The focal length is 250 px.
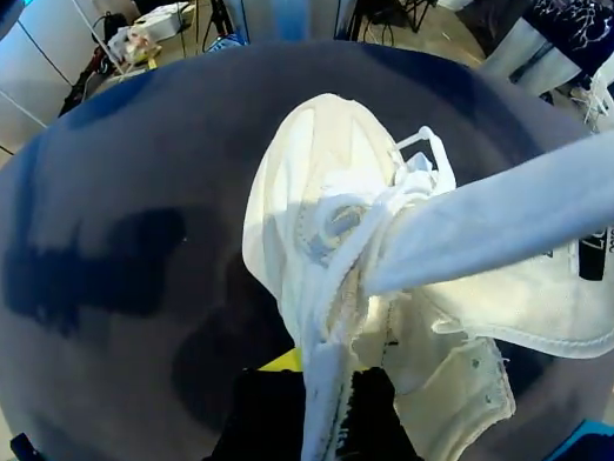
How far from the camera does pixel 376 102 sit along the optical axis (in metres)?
0.219

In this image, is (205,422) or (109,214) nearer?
(205,422)

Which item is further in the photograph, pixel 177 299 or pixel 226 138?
pixel 226 138

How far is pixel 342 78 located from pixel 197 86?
0.159 m

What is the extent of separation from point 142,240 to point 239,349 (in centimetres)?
12.6

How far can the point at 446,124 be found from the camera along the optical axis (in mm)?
217

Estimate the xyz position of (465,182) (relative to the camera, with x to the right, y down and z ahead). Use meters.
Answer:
(0.151, -0.049, 0.202)

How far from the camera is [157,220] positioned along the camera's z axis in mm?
189

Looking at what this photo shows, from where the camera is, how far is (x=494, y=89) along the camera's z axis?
0.241 m

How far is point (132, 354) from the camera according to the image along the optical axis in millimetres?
161

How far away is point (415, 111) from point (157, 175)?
10.30 inches

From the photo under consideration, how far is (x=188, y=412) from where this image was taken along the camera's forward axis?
0.497 ft

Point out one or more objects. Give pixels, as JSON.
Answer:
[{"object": "laces", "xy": [347, 226]}, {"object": "tongue", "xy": [553, 272]}]

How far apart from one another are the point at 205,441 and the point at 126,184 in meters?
0.253

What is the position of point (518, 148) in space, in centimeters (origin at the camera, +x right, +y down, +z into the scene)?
(26.5, -11.1, 21.8)

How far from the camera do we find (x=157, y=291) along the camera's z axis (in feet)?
0.576

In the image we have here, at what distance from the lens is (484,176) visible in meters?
0.205
